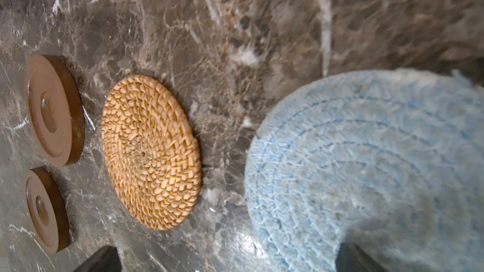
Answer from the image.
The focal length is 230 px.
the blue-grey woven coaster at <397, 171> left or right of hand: right
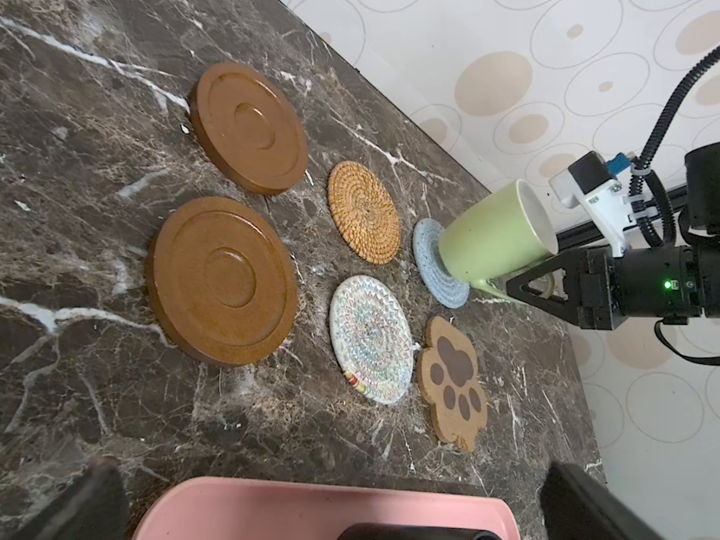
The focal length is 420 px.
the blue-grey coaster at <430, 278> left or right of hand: right
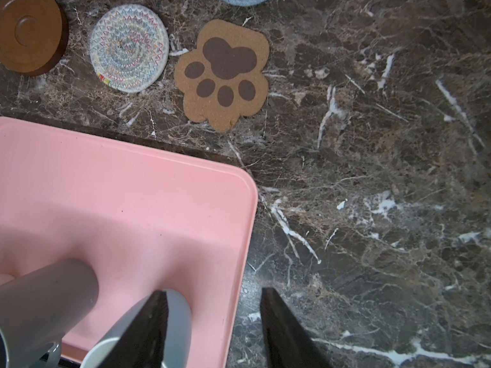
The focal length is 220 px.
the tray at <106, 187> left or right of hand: left
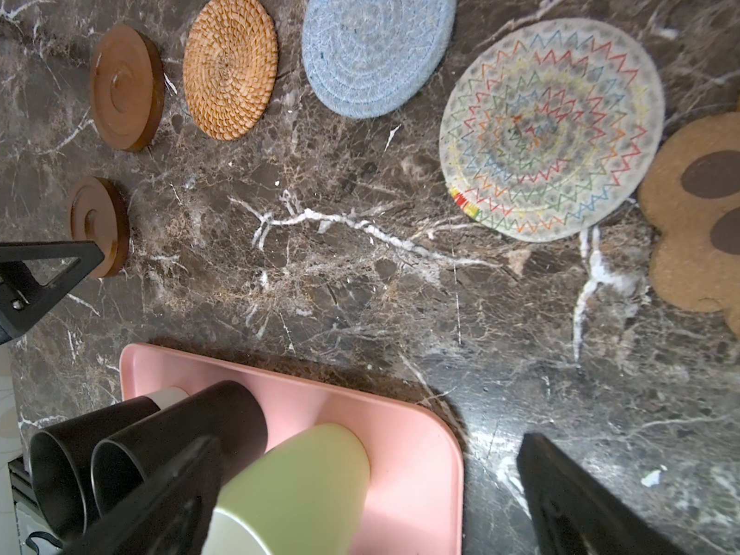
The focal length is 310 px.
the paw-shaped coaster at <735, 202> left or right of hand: right
